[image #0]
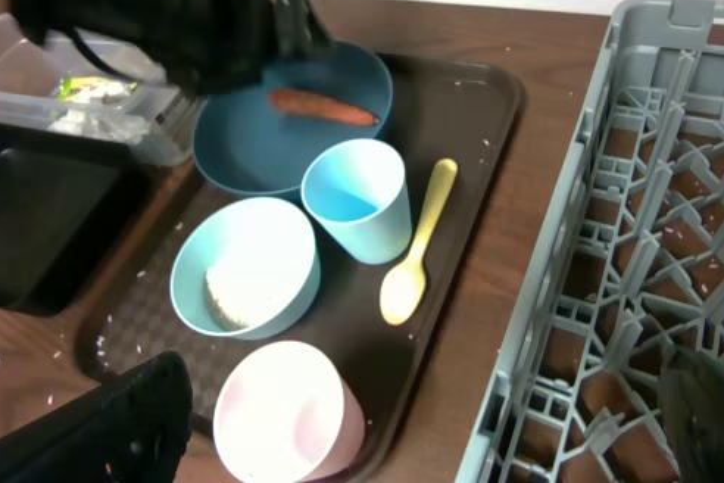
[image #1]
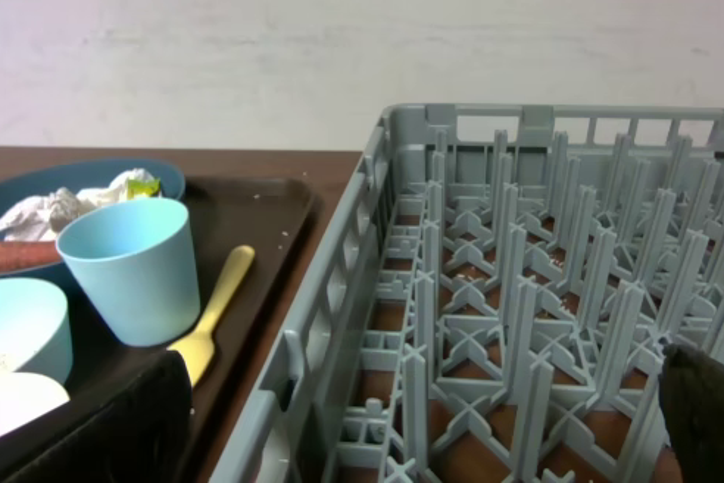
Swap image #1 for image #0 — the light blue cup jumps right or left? right
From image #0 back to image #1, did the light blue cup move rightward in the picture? no
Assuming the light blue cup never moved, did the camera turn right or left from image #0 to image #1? right
